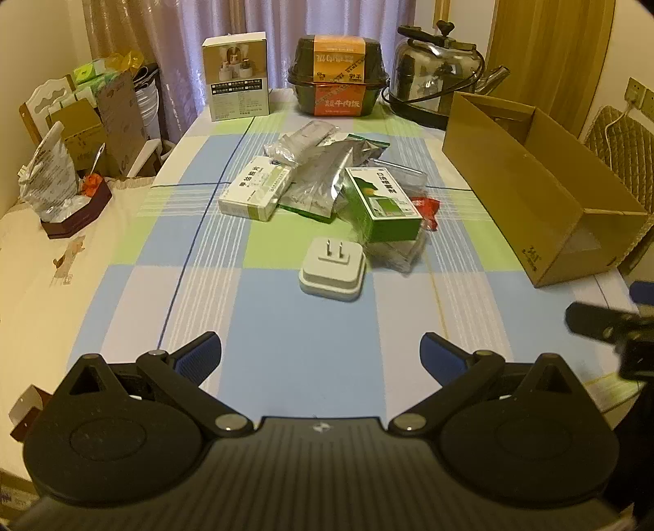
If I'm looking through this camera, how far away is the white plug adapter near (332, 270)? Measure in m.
The camera is 0.300 m from the white plug adapter near (332, 270).
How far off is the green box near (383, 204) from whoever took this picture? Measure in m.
Around 0.305 m.
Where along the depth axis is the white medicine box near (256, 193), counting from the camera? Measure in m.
That's 0.386 m.
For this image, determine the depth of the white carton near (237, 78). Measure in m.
It's about 0.526 m away.
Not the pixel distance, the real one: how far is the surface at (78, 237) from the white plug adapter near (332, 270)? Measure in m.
The distance is about 0.903 m.
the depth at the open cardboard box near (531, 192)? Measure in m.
It's 0.302 m away.
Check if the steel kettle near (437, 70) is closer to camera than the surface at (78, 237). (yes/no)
Yes.
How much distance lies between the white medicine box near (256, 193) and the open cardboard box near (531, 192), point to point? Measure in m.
Around 0.354 m, point to point.
